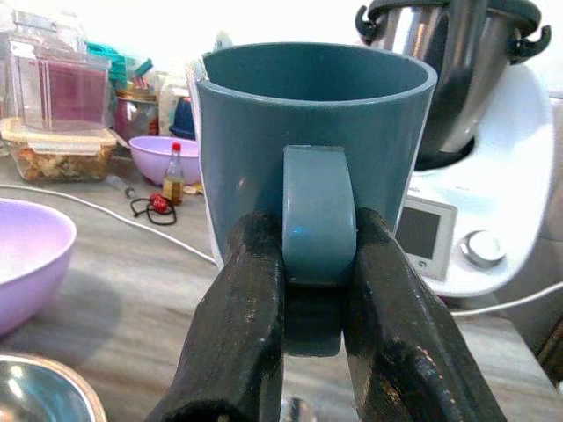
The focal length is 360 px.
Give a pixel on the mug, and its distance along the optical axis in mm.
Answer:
[308,149], 84 mm

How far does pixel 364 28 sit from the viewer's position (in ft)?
1.54

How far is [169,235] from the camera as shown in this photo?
1.327 feet

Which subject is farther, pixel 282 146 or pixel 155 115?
pixel 155 115

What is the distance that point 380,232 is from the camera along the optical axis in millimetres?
79

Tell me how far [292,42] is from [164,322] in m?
0.22

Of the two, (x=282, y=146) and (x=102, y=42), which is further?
(x=102, y=42)

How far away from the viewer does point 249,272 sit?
0.07 metres

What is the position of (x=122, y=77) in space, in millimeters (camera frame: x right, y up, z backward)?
(-298, 246, -680)

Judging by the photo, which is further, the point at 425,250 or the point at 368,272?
the point at 425,250

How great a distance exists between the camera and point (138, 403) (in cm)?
20.0

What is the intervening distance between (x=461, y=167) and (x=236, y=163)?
371 millimetres

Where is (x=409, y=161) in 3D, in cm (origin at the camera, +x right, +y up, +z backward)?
(4.0, 1.4, -10.8)

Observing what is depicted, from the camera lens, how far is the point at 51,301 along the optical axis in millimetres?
269

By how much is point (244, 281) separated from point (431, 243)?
0.34 meters

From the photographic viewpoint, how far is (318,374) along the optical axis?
0.794 feet

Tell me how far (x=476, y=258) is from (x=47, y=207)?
0.38m

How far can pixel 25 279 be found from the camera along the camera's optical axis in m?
0.21
